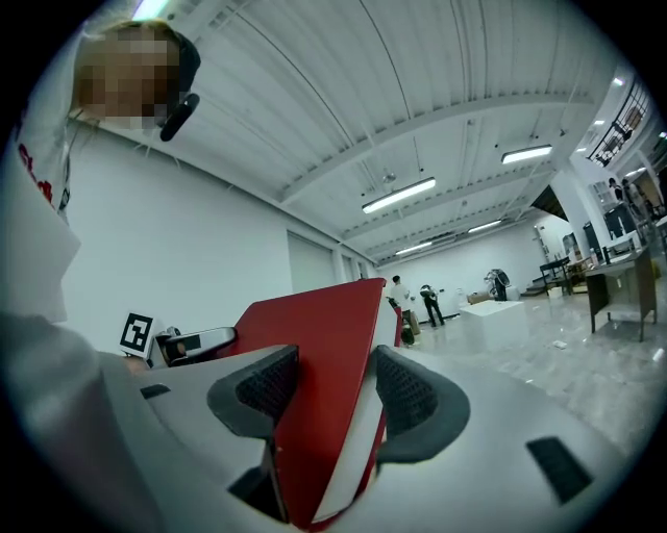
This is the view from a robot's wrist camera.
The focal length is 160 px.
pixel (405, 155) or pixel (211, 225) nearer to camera pixel (211, 225)
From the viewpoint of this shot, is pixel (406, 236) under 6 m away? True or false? true
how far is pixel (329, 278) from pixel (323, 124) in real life About 2.8 m apart.
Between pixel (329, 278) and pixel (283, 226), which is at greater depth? Pixel (329, 278) is further away.
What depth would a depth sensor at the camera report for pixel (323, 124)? It's roughly 1.3 m from the lens.
